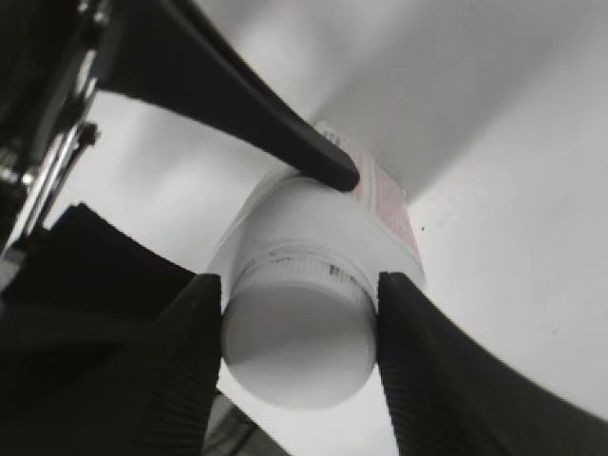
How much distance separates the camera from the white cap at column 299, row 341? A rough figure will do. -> 0.11 m.
